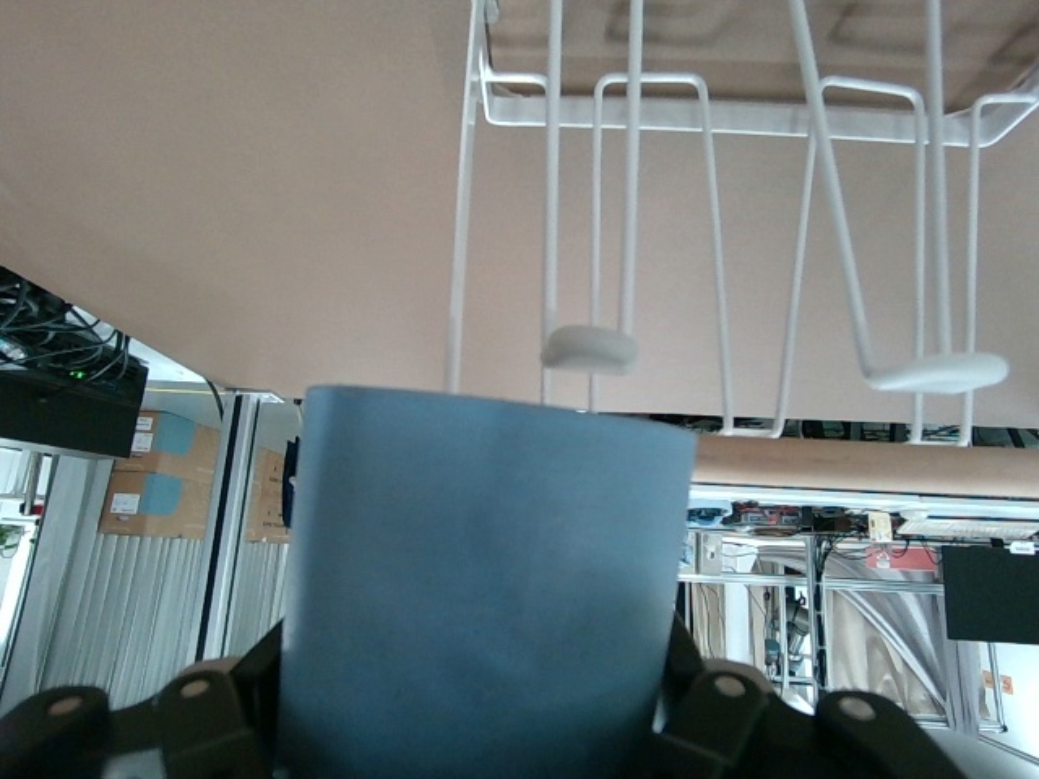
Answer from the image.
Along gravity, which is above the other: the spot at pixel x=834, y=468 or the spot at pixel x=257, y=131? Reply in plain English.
The spot at pixel x=834, y=468 is higher.
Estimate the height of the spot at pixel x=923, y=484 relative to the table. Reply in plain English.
Its height is 17.8 cm.
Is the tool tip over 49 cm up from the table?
No.
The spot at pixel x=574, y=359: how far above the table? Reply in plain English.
Its height is 15.9 cm.
